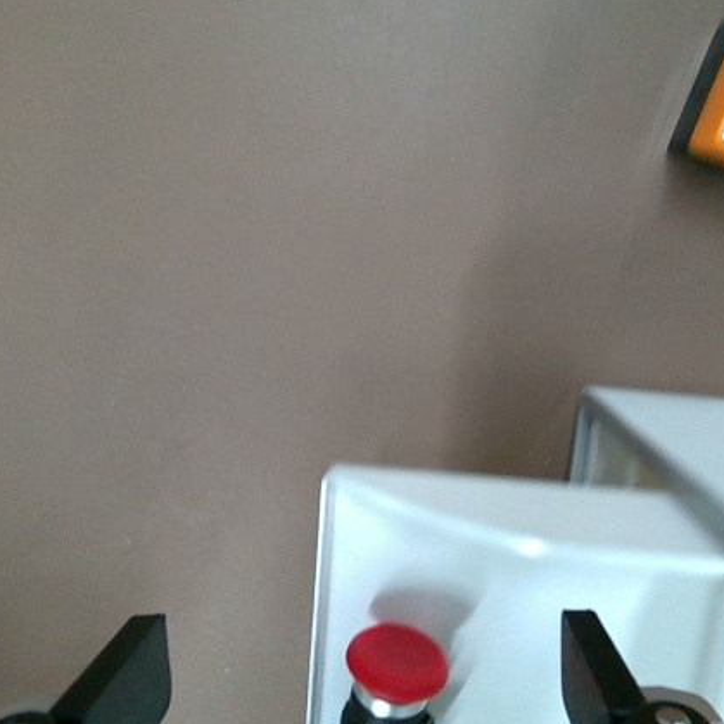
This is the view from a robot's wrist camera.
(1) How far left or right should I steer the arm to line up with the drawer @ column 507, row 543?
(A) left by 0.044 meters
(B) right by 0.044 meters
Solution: (B) right by 0.044 meters
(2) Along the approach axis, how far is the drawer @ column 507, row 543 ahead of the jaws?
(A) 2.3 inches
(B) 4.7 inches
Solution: (A) 2.3 inches
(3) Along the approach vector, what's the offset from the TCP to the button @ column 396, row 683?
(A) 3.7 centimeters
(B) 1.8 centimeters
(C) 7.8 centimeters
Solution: (C) 7.8 centimeters
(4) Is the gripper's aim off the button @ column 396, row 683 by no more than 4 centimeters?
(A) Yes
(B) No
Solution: (B) No
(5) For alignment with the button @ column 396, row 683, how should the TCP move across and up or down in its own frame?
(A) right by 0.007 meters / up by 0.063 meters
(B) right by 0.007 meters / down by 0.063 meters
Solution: (B) right by 0.007 meters / down by 0.063 meters
